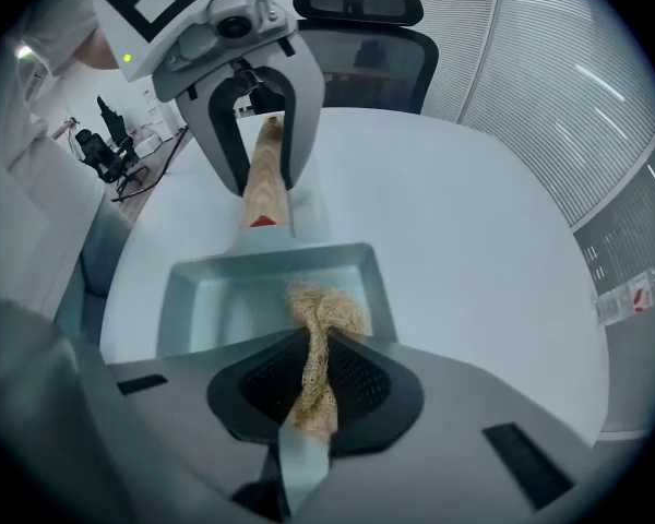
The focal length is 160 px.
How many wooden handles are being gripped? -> One wooden handle is being gripped.
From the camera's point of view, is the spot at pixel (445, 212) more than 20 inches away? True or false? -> false
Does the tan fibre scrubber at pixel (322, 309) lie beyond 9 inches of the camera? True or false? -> false
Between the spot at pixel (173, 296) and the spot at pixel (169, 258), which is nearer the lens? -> spot at pixel (173, 296)
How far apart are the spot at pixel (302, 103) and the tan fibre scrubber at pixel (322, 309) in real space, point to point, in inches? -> 5.6
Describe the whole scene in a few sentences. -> A pale green rectangular pan with a wooden handle sits on a white table, with the handle between the jaws of a grey and black gripper. In the foreground, another gripper holds a brush-like tool with tan fibres over the pan. Office chairs and ribbed grey panels are visible in the background.
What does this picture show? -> It shows two grippers at a white table, one at the wooden handle of a pale green pan and the other holding a tan fibre scrubber over it.
